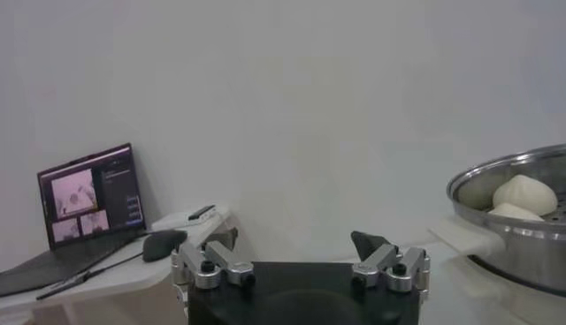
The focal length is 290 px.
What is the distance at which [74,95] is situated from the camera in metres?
0.86

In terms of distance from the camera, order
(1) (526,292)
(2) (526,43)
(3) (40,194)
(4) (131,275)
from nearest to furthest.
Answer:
(1) (526,292) < (4) (131,275) < (2) (526,43) < (3) (40,194)

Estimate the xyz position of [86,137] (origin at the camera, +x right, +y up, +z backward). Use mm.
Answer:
(-598, 79, -870)

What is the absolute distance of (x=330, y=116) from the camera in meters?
0.71

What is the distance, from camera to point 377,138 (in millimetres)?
693

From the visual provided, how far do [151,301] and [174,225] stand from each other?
1.171 feet

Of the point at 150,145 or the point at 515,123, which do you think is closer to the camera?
the point at 515,123

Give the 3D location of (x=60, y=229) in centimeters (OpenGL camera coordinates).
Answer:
(-69.2, -20.2, -88.9)

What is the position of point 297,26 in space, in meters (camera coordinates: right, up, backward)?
(0.032, 0.330, -0.696)

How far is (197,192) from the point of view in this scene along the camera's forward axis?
813mm

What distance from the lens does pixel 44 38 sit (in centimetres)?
85.6

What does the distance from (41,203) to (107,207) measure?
0.948ft

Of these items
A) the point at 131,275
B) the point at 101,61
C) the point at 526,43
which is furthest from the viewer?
the point at 101,61

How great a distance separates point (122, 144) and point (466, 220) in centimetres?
85.9

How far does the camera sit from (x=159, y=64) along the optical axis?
0.79 metres

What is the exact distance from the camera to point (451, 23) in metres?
0.62

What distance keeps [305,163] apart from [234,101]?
0.24 m

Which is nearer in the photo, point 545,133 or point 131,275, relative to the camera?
point 131,275

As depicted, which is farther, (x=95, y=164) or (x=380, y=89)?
(x=95, y=164)

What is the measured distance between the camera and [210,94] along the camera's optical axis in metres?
0.77

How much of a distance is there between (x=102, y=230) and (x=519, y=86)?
1.12 m

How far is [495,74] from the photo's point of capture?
2.021 feet

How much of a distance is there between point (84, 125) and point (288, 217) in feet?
2.20
